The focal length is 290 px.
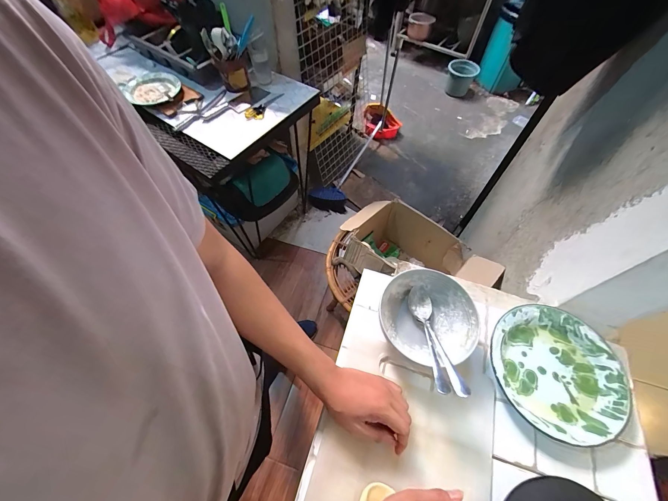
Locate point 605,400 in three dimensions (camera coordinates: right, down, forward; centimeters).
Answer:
(43.8, 24.2, 46.1)

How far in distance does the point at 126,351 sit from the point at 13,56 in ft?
0.617

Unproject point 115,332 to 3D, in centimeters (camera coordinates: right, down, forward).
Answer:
(-14.9, 5.6, 19.6)

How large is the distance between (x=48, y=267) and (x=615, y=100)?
86.9cm

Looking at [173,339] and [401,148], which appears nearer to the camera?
[173,339]

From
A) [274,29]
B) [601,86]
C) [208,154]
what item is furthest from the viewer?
[274,29]

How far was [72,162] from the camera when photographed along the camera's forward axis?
181mm

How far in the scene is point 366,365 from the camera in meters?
0.500

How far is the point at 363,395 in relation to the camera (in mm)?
414

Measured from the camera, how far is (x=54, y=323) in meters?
0.165

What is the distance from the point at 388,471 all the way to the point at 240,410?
0.819 feet

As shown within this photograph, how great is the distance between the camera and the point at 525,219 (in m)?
0.783

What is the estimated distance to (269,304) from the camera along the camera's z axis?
16.66 inches

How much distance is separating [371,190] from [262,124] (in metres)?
0.947

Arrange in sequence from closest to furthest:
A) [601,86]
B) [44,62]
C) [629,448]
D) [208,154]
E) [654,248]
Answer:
[44,62], [654,248], [629,448], [601,86], [208,154]

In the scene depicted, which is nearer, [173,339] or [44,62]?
[44,62]

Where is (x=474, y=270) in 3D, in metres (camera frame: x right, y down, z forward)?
(0.447, 0.063, 0.911)

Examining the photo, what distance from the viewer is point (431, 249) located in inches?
40.13

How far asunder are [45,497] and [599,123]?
91.4 cm

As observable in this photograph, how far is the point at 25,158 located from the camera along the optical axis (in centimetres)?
16.1

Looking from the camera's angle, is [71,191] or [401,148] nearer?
[71,191]

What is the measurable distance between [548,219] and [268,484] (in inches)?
51.91

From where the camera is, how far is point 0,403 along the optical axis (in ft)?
0.469
